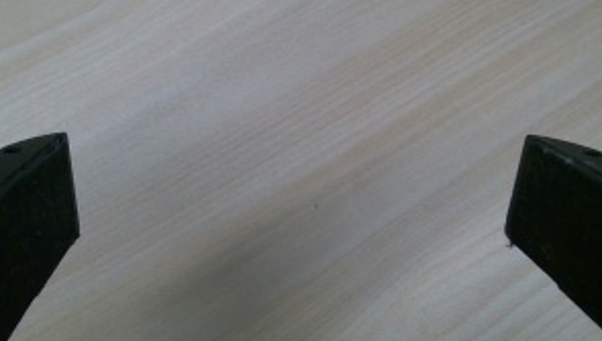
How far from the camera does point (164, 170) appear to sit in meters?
0.148

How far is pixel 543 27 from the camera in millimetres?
183

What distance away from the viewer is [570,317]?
0.519 ft

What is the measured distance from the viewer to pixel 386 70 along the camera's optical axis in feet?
0.553

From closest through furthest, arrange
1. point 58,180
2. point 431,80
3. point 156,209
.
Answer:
1. point 58,180
2. point 156,209
3. point 431,80

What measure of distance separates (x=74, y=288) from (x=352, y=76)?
4.72 inches

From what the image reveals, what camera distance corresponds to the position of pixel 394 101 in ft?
0.546

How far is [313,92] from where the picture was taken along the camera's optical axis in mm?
162

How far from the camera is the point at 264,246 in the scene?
0.148 meters

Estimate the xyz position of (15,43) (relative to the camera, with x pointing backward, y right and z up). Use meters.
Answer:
(-0.149, -0.104, 0.046)

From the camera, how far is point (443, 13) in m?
0.178

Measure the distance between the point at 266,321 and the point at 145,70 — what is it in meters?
0.096

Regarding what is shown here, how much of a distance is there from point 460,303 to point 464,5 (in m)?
0.114

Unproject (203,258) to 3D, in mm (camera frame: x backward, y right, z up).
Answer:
(-144, -32, -29)

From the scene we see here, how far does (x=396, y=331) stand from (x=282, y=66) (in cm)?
9.9

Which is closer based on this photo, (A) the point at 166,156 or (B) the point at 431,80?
(A) the point at 166,156

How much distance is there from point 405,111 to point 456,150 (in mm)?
23

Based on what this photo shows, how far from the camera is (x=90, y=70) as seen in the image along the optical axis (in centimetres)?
15.2

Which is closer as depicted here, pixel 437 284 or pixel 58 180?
pixel 58 180

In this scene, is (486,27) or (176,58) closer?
(176,58)

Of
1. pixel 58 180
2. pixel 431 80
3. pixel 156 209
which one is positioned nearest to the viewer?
pixel 58 180

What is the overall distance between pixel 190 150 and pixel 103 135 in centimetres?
3.1

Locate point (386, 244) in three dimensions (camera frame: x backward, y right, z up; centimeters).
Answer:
(-15.5, 2.9, -2.5)
